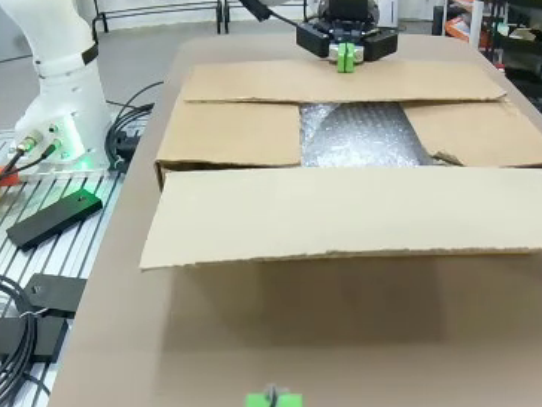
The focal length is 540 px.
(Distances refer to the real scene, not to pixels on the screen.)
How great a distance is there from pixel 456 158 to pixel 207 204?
21.7 centimetres

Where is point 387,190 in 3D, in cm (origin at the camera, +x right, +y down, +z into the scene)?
(8.7, -1.1, 39.1)

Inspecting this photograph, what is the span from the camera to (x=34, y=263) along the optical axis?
0.72 meters

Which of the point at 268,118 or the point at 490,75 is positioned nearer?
the point at 268,118

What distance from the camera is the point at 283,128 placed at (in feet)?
1.59

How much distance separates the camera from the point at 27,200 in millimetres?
852

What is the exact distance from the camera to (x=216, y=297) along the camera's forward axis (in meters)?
0.45

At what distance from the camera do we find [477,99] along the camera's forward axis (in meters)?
0.53

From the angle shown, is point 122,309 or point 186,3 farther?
point 186,3

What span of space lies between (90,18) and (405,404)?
436.7 cm

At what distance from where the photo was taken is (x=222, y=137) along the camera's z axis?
0.47 meters

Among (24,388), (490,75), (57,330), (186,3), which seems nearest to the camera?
(24,388)

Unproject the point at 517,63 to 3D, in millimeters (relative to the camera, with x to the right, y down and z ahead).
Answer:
(1507, -895, 2968)

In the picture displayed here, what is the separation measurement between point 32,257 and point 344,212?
0.55 metres

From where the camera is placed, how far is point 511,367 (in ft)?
1.23

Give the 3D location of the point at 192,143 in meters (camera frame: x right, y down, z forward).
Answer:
(-0.067, -0.052, 0.453)

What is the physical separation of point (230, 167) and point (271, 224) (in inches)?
3.88

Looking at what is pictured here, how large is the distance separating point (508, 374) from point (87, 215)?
658 millimetres

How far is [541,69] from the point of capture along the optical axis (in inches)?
115.57

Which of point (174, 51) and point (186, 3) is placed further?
point (186, 3)

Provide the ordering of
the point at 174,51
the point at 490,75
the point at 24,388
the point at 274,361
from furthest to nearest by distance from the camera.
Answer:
the point at 174,51
the point at 490,75
the point at 24,388
the point at 274,361

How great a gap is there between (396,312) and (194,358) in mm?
171

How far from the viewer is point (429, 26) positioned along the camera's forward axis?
166.27 inches
